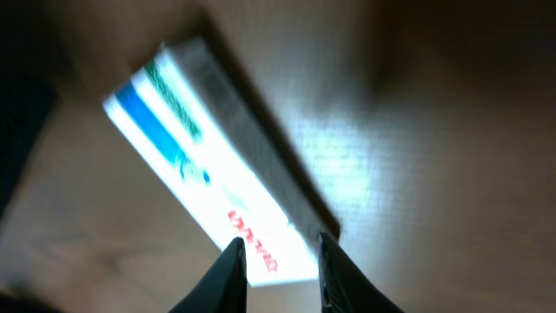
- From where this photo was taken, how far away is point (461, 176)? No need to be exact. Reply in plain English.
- The distance from the camera to point (461, 176) is 11 cm.
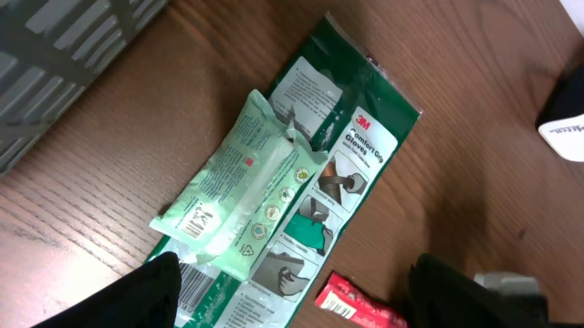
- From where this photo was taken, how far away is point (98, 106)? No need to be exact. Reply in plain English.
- The distance from the camera to point (98, 106) is 22 cm.
